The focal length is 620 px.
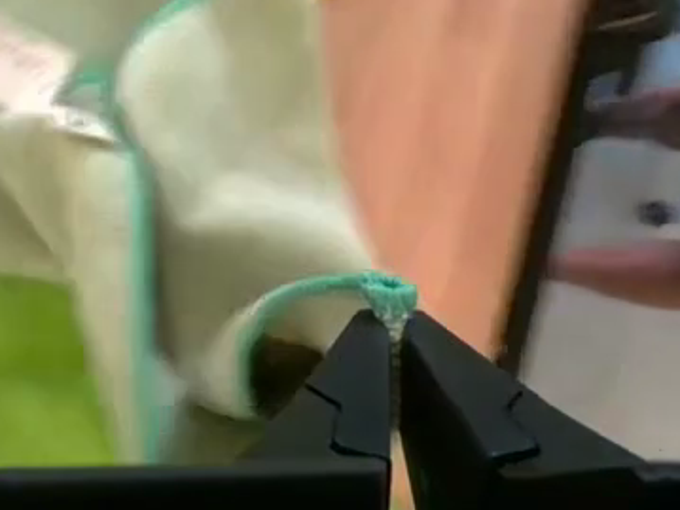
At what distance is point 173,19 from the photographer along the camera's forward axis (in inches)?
11.00

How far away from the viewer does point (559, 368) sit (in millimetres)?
1531

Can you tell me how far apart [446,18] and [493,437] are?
34.1 cm

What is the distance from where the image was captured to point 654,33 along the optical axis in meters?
0.36

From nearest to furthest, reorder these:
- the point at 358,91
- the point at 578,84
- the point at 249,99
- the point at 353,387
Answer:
the point at 353,387 → the point at 249,99 → the point at 358,91 → the point at 578,84

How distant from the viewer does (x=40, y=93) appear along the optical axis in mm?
280

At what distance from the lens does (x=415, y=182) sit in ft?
1.21

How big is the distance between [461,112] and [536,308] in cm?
14.0

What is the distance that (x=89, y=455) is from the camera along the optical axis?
30.3 cm

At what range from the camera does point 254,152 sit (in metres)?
0.27

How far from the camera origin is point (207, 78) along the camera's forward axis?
0.27 m

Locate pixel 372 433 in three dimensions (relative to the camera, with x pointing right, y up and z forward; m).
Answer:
(0.003, -0.019, 0.065)

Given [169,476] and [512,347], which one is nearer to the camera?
[169,476]

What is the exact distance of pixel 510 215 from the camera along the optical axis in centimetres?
39.7

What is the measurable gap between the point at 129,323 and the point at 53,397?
114 millimetres

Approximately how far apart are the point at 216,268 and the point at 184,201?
0.03m

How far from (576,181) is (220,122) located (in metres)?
0.26

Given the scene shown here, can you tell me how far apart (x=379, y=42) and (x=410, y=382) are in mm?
296

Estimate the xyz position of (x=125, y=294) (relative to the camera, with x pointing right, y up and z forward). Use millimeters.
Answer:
(-76, -14, 217)

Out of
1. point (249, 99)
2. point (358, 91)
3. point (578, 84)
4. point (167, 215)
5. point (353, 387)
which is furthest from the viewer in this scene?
point (578, 84)

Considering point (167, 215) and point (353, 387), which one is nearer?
point (353, 387)

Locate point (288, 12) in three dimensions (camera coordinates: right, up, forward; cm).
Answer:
(-2.6, 12.3, 30.5)

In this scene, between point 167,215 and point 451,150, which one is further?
point 451,150
